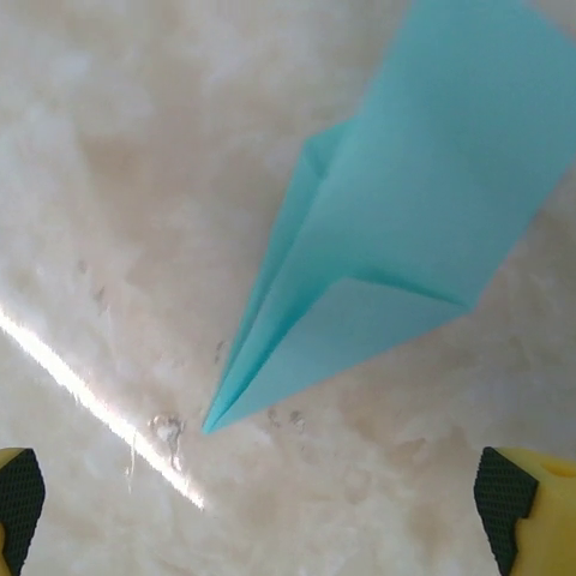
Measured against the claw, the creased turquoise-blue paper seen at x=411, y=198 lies right.
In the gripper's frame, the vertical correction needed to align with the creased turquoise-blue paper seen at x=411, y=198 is 0.8 inches up.
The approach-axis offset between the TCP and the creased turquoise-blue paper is 5.1 inches.
